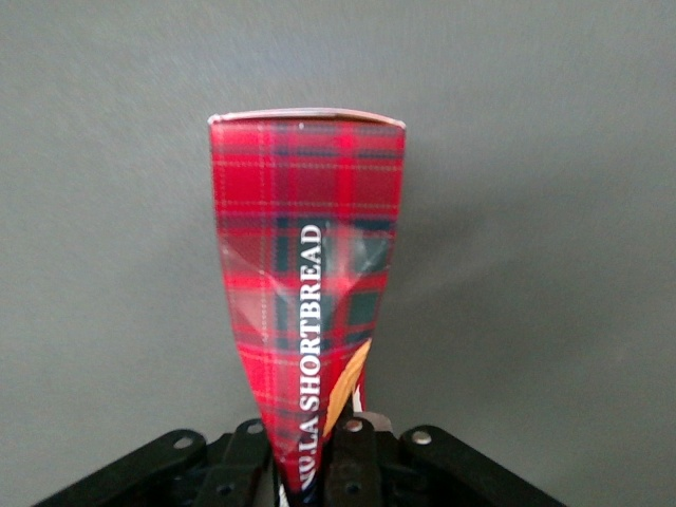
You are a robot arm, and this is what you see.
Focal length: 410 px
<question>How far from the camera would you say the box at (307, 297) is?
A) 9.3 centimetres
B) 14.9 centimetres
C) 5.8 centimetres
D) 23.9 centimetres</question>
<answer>A) 9.3 centimetres</answer>
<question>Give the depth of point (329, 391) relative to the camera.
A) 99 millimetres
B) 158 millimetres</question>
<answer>A) 99 millimetres</answer>
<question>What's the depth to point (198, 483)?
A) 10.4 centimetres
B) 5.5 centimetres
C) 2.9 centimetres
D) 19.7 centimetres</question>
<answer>A) 10.4 centimetres</answer>
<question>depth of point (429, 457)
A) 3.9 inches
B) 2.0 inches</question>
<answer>A) 3.9 inches</answer>
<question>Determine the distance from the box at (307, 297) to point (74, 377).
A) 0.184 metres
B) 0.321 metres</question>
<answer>A) 0.184 metres</answer>
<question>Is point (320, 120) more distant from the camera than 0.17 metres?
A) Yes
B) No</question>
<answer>B) No</answer>
